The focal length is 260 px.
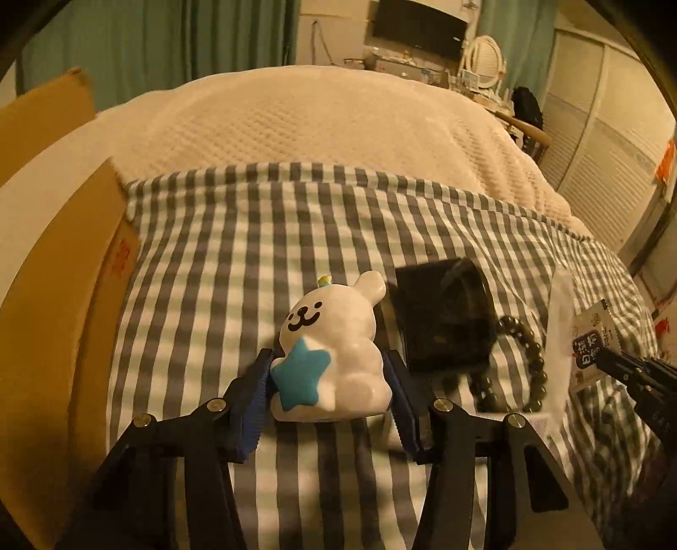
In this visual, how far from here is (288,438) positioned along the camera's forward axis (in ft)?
0.332

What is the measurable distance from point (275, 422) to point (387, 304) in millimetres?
92

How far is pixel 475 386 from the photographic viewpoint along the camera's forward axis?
0.127 m

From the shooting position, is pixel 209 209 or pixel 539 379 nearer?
pixel 539 379

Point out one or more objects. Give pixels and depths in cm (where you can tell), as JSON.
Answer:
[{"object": "black round case", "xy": [444, 315], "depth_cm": 12.1}, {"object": "checked cloth", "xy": [254, 237], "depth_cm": 17.1}, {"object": "cream blanket", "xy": [317, 119], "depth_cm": 23.6}, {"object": "dark bead bracelet", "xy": [525, 360]}, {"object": "open cardboard box", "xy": [55, 296]}, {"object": "white bunny figurine", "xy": [339, 343], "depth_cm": 8.6}]

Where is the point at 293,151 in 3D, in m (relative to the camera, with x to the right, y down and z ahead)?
(-0.032, -0.125, 0.213)

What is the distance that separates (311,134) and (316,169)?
0.196ft

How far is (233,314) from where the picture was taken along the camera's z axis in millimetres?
135

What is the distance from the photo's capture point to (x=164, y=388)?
0.102 meters

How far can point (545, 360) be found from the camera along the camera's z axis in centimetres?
14.1

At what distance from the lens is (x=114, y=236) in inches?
4.54

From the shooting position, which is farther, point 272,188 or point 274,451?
point 272,188

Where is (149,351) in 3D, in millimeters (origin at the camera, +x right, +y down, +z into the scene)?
(-96, 33, 112)

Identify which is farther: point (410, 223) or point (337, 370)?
point (410, 223)

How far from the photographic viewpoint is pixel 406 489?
3.65 inches

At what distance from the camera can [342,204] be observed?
0.188 m

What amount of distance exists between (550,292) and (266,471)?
0.255m

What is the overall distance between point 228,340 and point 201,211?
113 mm
